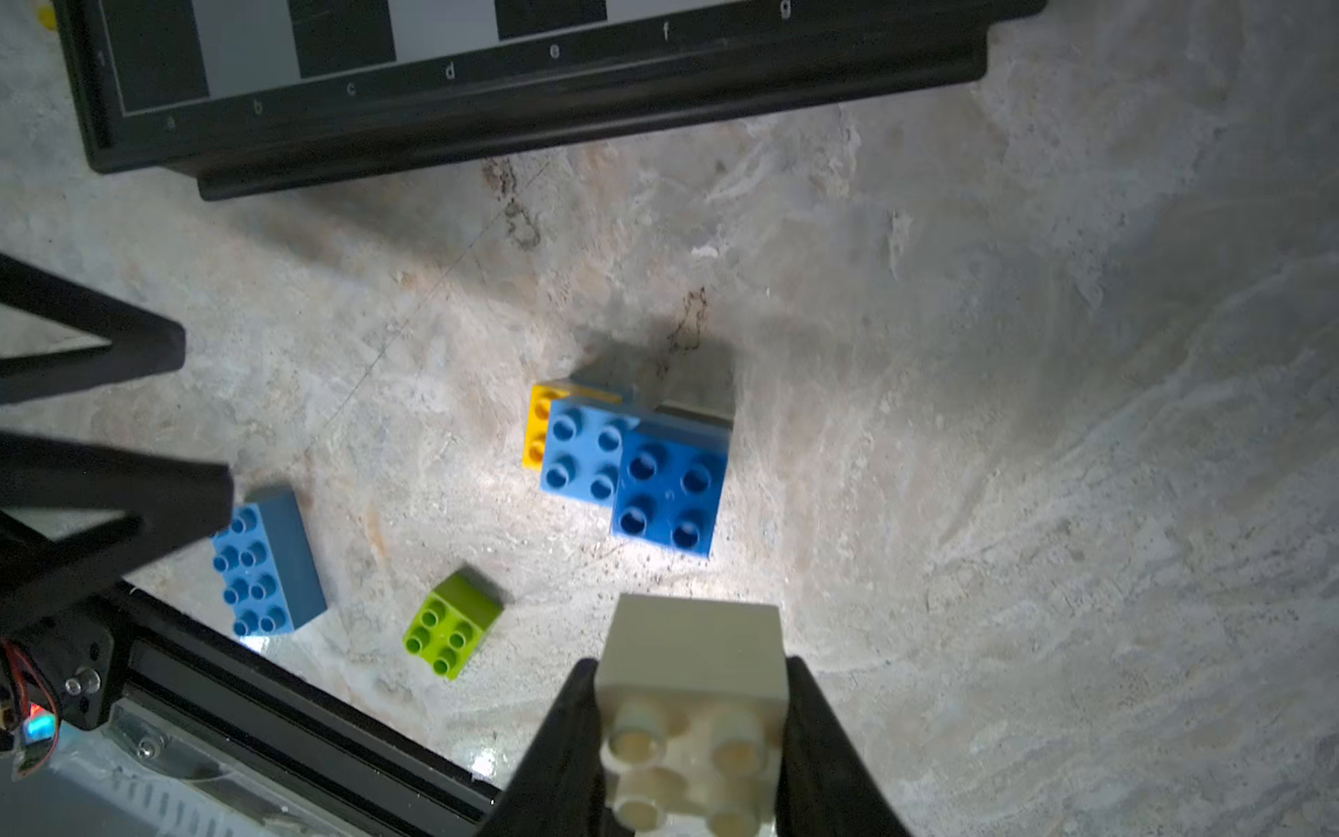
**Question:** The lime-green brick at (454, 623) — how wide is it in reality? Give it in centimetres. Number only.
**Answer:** 3.3

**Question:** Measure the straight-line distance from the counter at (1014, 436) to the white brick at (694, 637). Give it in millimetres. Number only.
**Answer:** 196

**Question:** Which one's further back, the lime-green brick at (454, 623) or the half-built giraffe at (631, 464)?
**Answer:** lime-green brick

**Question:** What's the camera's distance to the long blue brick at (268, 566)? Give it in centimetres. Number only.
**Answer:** 23.1

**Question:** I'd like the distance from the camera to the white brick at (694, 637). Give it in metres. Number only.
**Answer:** 0.078

